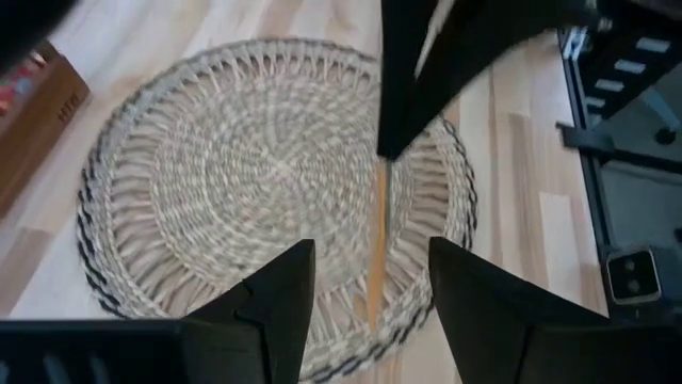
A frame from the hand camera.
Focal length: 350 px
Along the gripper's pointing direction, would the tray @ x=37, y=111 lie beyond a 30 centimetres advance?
No

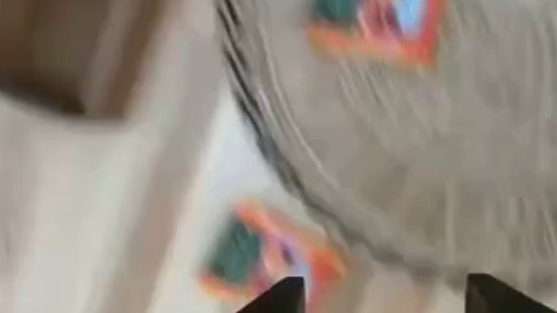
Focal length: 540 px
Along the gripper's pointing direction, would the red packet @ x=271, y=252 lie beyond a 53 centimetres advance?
No

